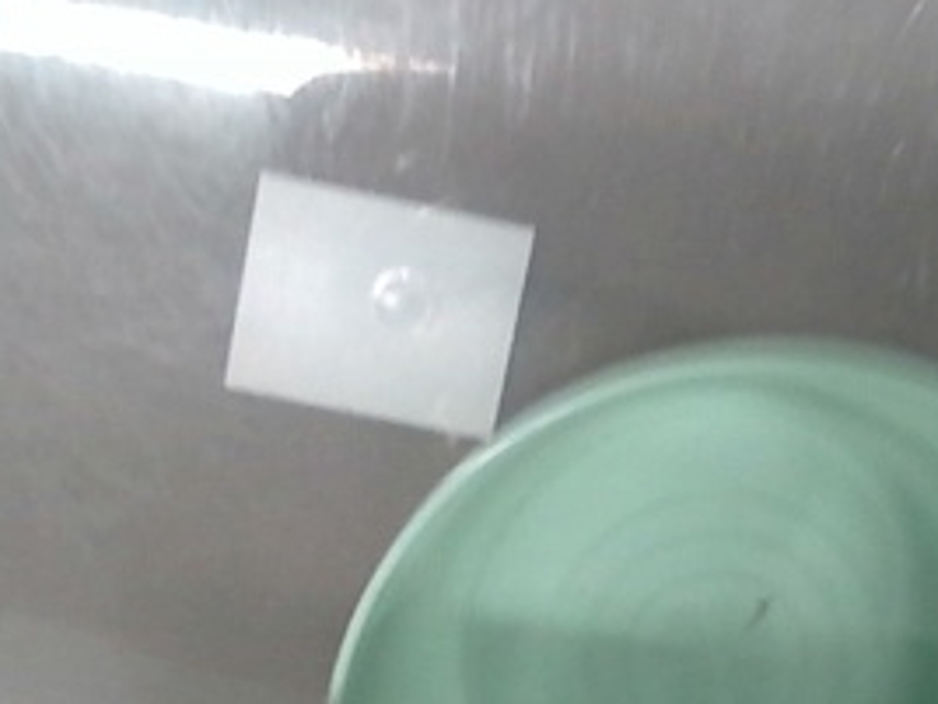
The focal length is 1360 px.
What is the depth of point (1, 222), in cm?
22.1
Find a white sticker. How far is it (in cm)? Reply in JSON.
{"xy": [376, 313], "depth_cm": 22.5}
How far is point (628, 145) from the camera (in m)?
0.221
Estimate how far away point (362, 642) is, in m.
0.194
